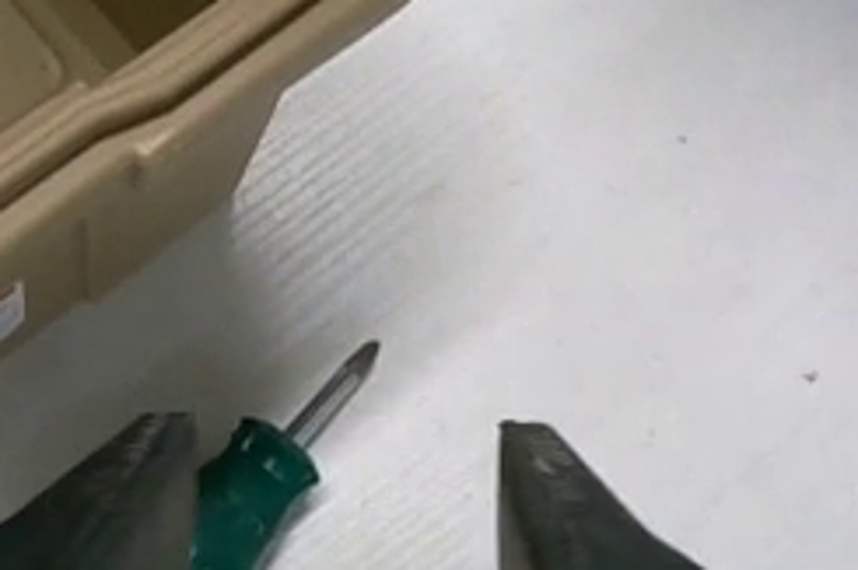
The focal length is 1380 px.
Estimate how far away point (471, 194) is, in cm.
38.6
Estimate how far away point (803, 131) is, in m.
0.412
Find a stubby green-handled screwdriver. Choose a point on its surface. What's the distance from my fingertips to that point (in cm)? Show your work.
Where the fingertips would meet: at (340, 451), depth ≈ 14.9 cm
Stubby green-handled screwdriver: at (257, 477), depth ≈ 33.3 cm
Ahead = object depth − fingertip depth = 33.3 − 14.9 = 18.4 cm
Right of the fingertips ≈ -2.7 cm
Down from the fingertips ≈ 2.7 cm
Total distance = √(ahead² + right² + down²) = √(18.4² + (-2.7)² + 2.7²) = 18.8 cm
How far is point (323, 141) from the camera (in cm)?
38.2
